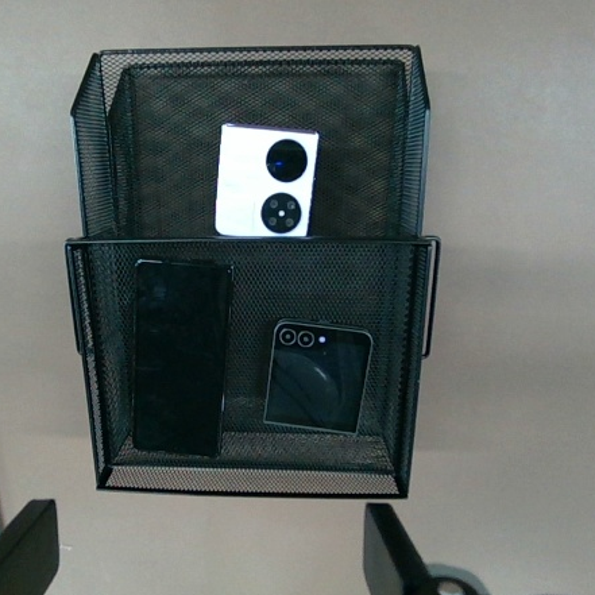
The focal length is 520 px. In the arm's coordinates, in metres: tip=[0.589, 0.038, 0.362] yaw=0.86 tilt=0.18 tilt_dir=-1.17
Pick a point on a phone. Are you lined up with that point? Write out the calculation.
Phone: pixel (182, 296)
Where the gripper would land: (263, 286)
Error right in the image ≈ -0.053 m
Error up in the image ≈ 0.022 m
Image right, in the arm's axes = (cos(yaw), sin(yaw)) = (cos(0.86), sin(0.86)) = (0.652, 0.758)
Image up, in the arm's axes = (-sin(yaw), cos(yaw)) = (-0.758, 0.652)
Move = error right × image right + error up × image up = -0.053 × (0.652, 0.758) + 0.022 × (-0.758, 0.652) = (-0.051, -0.026) m
Goal = tip + move = (0.589, 0.038) + (-0.051, -0.026) = (0.538, 0.012) m
Length of the move = √((-0.051)² + (-0.026)²) = 0.057 m
Lined up (within 0.02 m)? 0.057 ≥ 0.02, so no
